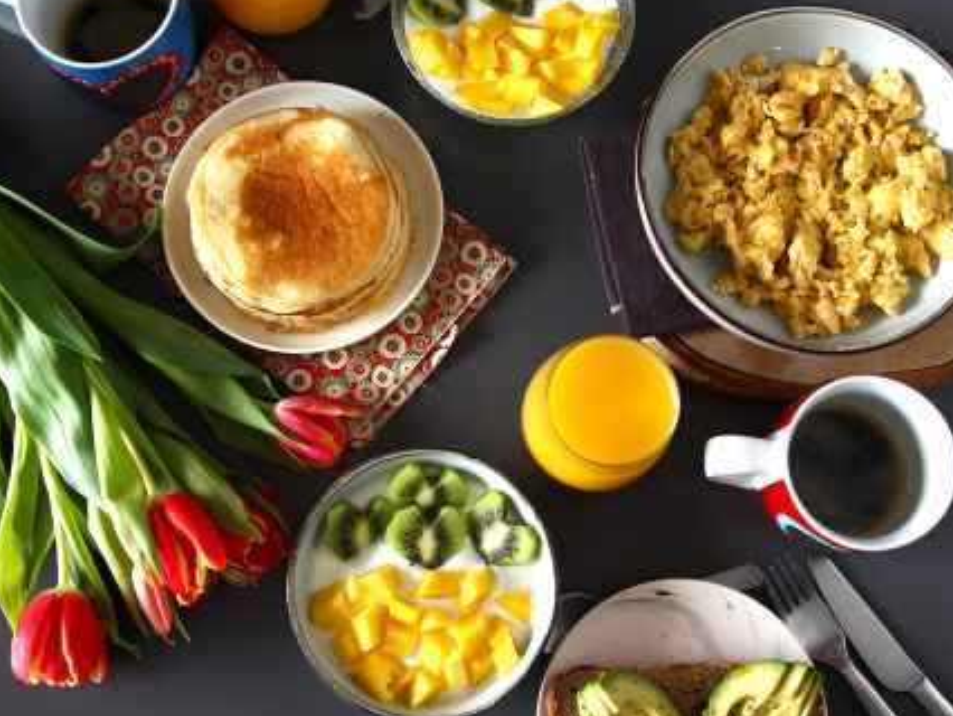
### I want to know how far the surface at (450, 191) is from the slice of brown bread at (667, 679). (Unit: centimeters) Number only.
30.5

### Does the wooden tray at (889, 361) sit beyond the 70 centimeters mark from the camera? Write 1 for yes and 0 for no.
1

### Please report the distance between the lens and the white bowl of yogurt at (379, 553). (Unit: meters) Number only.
1.019

